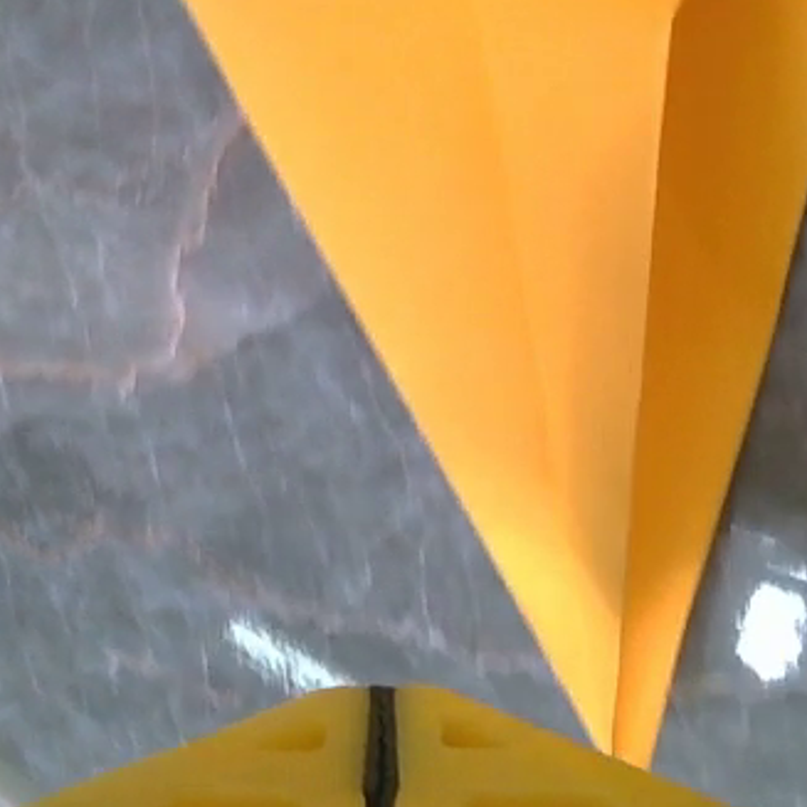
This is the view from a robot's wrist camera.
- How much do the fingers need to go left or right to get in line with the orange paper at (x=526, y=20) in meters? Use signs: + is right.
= 0.016
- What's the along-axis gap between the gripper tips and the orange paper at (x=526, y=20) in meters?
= 0.047
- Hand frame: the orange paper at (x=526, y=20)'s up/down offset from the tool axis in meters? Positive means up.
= 0.060
